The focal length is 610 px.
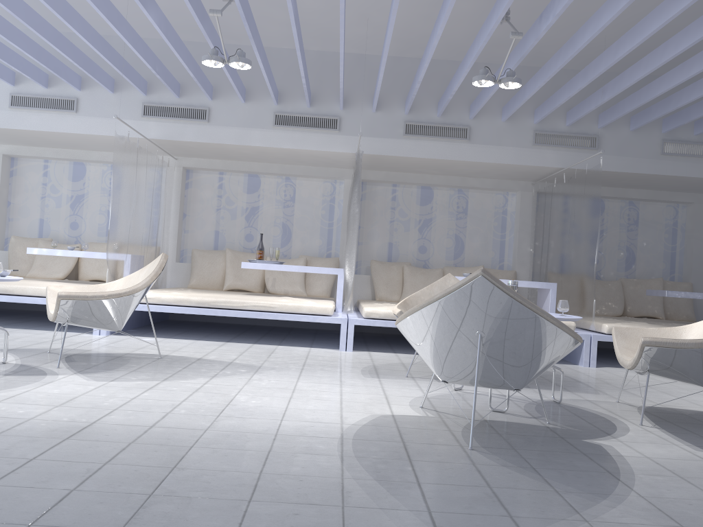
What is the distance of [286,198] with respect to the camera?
771 centimetres

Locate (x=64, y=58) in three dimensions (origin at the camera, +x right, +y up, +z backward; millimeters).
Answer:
(-3058, 2186, -6495)

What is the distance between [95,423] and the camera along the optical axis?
8.34ft

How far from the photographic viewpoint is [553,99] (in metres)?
5.98

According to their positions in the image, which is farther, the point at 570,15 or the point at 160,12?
the point at 570,15

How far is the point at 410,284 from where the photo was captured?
7.31m

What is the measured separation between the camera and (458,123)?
656cm

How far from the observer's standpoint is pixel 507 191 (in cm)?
776

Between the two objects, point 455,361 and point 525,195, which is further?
point 525,195

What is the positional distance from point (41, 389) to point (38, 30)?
3200mm

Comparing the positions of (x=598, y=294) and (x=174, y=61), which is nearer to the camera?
(x=174, y=61)

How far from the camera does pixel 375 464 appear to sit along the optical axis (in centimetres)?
223

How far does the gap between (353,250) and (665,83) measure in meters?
3.06

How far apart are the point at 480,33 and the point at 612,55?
1055mm

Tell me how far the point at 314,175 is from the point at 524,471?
18.7 ft

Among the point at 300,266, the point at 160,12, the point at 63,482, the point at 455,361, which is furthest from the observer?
the point at 300,266

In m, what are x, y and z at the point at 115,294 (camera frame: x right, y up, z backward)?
(-1.47, -0.19, -3.79)

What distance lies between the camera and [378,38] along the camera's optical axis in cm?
611

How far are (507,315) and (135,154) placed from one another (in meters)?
4.65

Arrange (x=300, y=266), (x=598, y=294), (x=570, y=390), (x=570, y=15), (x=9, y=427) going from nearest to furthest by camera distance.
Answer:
(x=9, y=427) → (x=570, y=390) → (x=570, y=15) → (x=300, y=266) → (x=598, y=294)

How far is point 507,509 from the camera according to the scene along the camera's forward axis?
1.87 m

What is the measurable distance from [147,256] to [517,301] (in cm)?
510

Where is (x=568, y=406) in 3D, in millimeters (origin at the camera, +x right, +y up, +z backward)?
(1283, -845, -3595)
